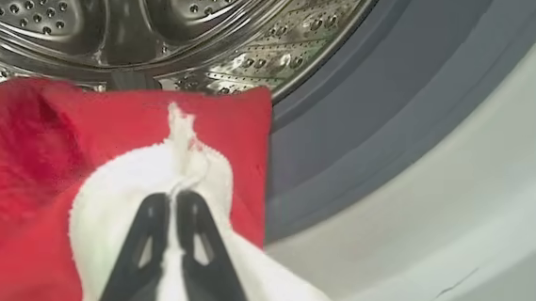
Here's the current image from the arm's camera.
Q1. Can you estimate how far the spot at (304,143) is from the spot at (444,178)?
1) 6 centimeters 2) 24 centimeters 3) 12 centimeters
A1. 1

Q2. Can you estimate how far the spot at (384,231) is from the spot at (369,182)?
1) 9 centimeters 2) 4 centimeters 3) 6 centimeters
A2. 2

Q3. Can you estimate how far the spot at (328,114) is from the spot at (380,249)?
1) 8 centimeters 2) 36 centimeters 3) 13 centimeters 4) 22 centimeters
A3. 1

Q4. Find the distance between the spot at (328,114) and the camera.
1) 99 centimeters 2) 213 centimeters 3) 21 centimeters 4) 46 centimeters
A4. 3

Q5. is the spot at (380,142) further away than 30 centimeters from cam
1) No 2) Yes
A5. 1

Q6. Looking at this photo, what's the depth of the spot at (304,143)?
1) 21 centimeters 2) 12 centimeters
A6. 1

